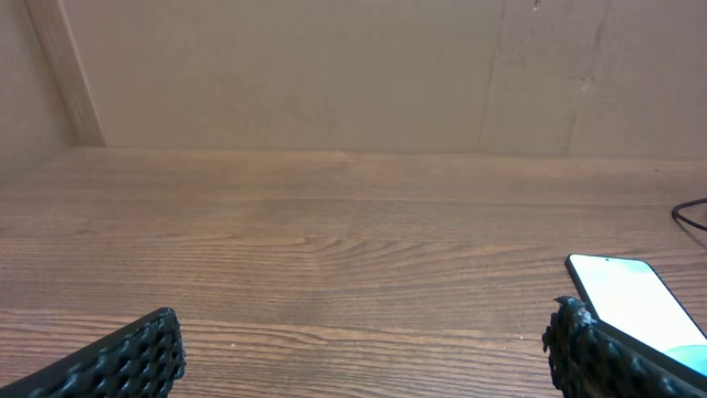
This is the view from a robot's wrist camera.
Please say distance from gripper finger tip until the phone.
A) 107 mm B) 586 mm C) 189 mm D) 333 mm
D) 333 mm
